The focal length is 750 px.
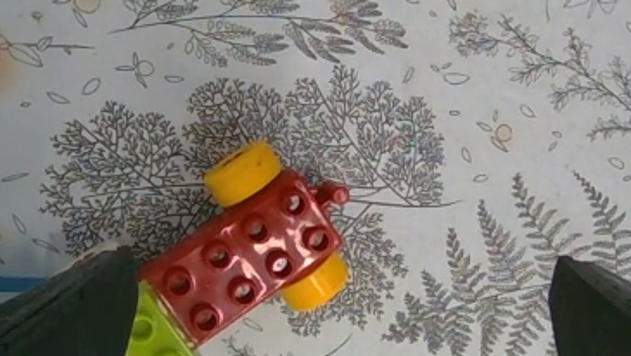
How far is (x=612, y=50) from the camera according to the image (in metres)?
0.320

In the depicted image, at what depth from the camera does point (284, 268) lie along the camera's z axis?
0.873 feet

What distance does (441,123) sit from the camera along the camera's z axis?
304 mm

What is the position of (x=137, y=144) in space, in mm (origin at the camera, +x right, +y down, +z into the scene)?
(-65, -12, 277)

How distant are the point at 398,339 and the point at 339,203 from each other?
0.252 ft

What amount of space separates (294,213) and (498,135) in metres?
0.101

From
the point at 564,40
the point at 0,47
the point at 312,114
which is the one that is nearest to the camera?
the point at 0,47

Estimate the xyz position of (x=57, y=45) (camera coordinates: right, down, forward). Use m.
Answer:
(-0.090, -0.047, 0.266)

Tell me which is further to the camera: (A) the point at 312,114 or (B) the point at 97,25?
(A) the point at 312,114

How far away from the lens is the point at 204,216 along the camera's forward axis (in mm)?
286

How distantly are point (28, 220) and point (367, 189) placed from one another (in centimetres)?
12.8

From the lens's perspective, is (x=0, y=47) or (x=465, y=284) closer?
(x=0, y=47)

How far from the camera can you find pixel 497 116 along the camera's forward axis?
31.0 centimetres

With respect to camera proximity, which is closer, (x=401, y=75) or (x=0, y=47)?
(x=0, y=47)

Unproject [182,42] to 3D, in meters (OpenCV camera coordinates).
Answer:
(-0.048, -0.050, 0.276)

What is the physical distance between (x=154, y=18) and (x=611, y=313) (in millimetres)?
207

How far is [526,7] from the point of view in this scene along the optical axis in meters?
0.308

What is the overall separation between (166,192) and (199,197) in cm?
1.2

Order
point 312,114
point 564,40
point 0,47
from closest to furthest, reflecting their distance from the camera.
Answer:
point 0,47
point 312,114
point 564,40

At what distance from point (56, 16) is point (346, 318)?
0.159 m

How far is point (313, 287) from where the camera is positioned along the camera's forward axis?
27.2cm

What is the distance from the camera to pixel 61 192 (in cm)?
27.2

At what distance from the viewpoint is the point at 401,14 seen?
0.295m
